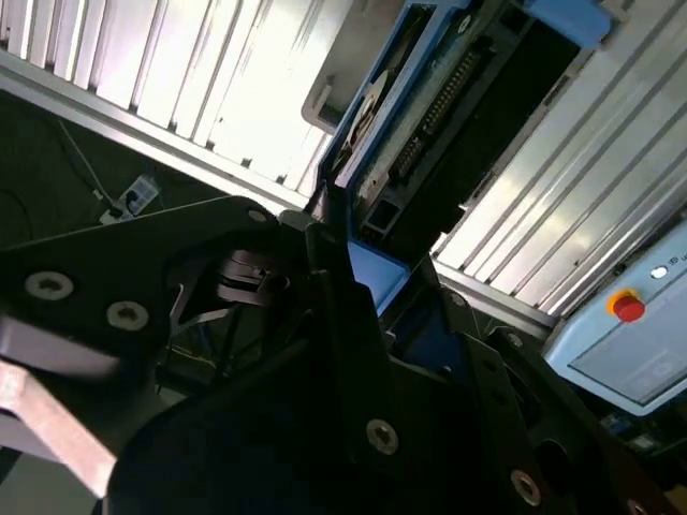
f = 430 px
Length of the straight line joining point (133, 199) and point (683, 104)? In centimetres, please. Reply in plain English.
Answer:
Straight-line distance, point (133, 199) to point (683, 104): 136.0 cm.
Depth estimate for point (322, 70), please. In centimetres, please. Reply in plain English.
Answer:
Seen from the camera, point (322, 70) lies at a depth of 39.4 cm.
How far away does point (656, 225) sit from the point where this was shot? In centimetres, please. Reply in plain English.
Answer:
Measured from the camera, point (656, 225) is 48.3 cm away.
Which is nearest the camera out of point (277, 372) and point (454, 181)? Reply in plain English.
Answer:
The nearer to the camera, of point (277, 372) and point (454, 181), is point (277, 372).
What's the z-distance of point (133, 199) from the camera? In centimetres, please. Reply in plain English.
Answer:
The depth of point (133, 199) is 134.0 cm.
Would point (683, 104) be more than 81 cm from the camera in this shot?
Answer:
no
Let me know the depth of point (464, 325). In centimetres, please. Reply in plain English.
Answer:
By my estimate, point (464, 325) is 11.7 cm from the camera.
